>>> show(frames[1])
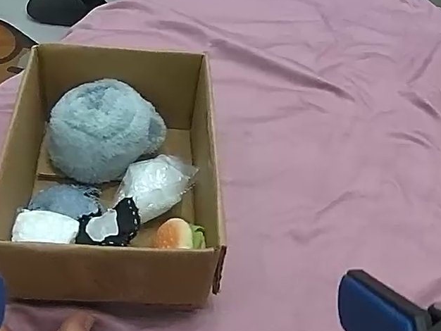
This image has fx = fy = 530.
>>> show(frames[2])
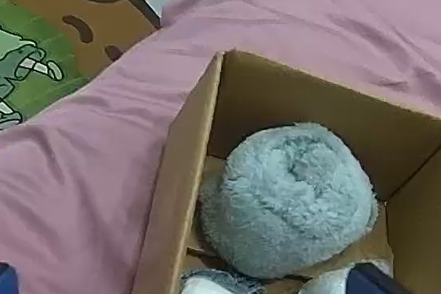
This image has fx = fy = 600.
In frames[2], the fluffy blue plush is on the right.
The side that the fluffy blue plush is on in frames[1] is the left.
